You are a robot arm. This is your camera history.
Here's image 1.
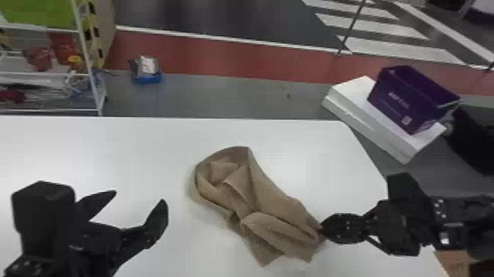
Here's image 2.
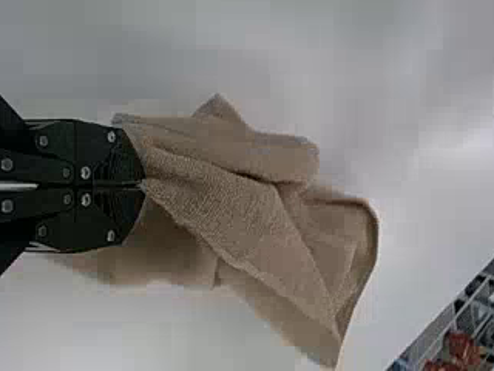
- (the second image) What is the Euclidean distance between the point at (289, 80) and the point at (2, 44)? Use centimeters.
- ~23.9 cm
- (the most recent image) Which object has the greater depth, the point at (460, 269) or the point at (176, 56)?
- The point at (460, 269)
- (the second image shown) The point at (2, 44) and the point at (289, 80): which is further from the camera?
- The point at (289, 80)
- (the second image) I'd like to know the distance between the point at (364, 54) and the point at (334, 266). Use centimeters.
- ~25.0 cm
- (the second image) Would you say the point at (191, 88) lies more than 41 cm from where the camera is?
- No
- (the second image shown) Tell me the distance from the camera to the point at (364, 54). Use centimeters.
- ~39.4 cm
